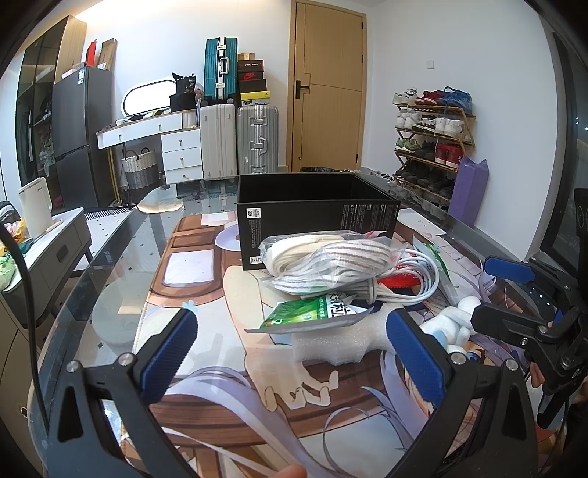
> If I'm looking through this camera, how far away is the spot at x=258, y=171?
approximately 187.1 centimetres
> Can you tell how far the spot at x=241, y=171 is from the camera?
approximately 184.2 centimetres
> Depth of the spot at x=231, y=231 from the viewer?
approximately 30.9 centimetres
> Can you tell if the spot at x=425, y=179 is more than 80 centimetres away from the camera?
yes
